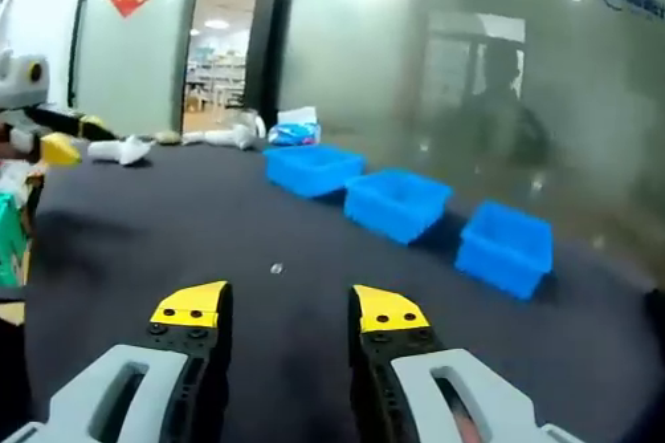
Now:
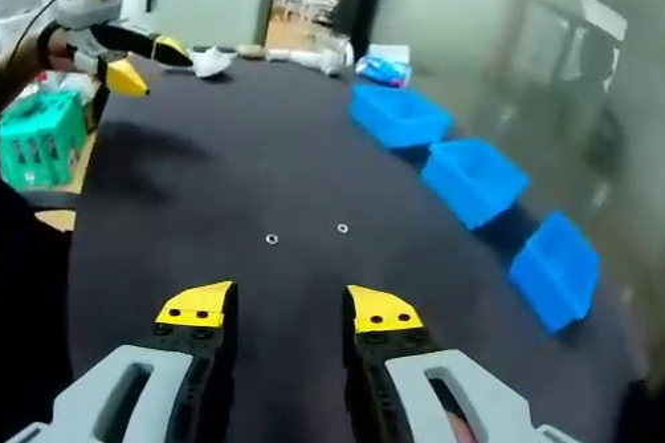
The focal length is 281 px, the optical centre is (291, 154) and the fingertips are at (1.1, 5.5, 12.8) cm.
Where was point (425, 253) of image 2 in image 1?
[365, 274]
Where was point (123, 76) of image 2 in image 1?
[56, 147]
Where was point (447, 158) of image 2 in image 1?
[365, 190]
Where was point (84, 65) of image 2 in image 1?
[20, 142]
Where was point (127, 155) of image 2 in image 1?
[66, 238]
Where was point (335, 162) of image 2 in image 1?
[260, 218]
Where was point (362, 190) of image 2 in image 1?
[289, 235]
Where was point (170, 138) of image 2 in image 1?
[103, 219]
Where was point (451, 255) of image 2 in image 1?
[391, 269]
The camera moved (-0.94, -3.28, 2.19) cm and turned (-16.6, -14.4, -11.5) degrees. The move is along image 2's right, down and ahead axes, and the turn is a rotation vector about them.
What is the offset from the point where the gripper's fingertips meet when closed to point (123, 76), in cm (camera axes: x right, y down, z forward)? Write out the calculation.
Same point in image 1: (56, 147)
Lens distortion: too large to triangulate
Estimated depth ≈ 19.9 cm
Right of the camera ≈ -14.1 cm
Down from the camera ≈ -6.6 cm
From the fingertips = (right, down, depth) − fingertips = (-14.1, -6.6, 19.9) − (1.1, 5.5, 12.8) = (-15.2, -12.1, 7.1) cm
Between the fingers? no
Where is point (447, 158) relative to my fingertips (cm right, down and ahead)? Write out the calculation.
Same point in image 1: (365, 190)
Lens distortion: large, but it mostly cancels out here
Without the rotation = (365, 190) rotated by (16.6, 14.4, 11.5) degrees = (446, 131)
Shift in y = 131 − 158 = -27 px
Pixels from centre = 131 − 154 = -23 px
Depth = (focal length × move down − pixels from centre × move ahead) / shift = (281 × (-3.28) − (-23) × 2.19) / (-27) = (-921.68 − (-50.37)) / (-27) = -871.31 / (-27) = 32.3 cm
Right of the camera ≈ 20.0 cm
Down from the camera ≈ 0.5 cm
From the fingertips = (right, down, depth) − fingertips = (20.0, 0.5, 32.3) − (1.1, 5.5, 12.8) = (18.9, -5.0, 19.5) cm
Between the fingers? no
